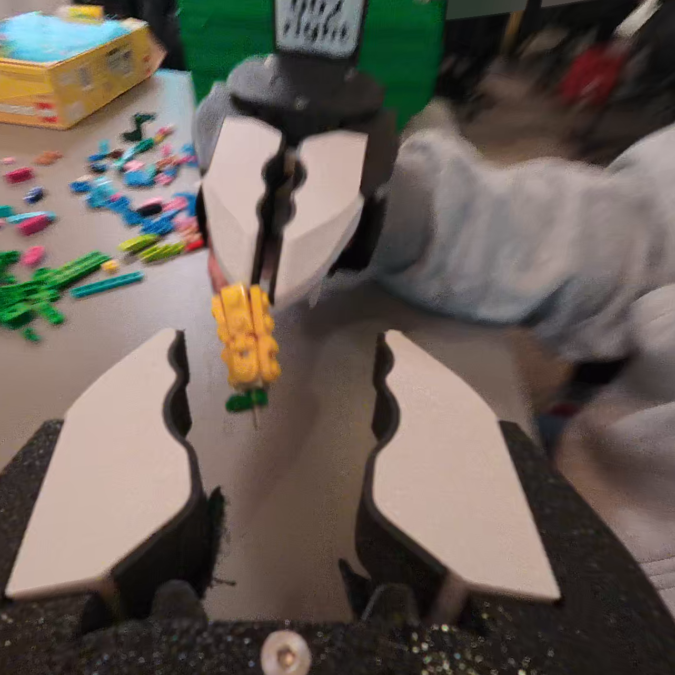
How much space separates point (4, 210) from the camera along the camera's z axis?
0.318m

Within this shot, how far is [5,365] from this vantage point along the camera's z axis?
0.216 meters

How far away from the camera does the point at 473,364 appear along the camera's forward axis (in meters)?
0.276

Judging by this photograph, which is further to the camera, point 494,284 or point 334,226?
point 494,284

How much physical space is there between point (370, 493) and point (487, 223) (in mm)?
245

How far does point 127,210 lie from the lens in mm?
348

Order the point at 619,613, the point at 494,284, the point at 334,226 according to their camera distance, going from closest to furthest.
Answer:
the point at 619,613 < the point at 334,226 < the point at 494,284

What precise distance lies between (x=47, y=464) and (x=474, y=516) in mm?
76

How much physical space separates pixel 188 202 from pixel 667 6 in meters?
2.816

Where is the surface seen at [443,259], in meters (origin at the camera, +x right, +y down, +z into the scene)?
(0.065, -0.049, 0.287)

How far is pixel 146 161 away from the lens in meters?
0.430

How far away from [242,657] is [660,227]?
32.8 cm

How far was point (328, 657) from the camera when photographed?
0.156 ft

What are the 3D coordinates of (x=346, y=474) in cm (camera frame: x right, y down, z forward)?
(0.3, 6.7, 20.5)

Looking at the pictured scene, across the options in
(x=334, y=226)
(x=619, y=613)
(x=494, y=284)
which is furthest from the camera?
(x=494, y=284)

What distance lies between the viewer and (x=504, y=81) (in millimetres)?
3895

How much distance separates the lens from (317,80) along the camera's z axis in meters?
0.211

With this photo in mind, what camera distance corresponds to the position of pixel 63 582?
2.11 inches

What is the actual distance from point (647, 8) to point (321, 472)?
14.887 feet

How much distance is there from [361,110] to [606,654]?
7.94 inches

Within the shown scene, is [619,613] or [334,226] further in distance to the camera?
[334,226]

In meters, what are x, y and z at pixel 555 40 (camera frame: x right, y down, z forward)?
(1.861, -2.591, 4.213)
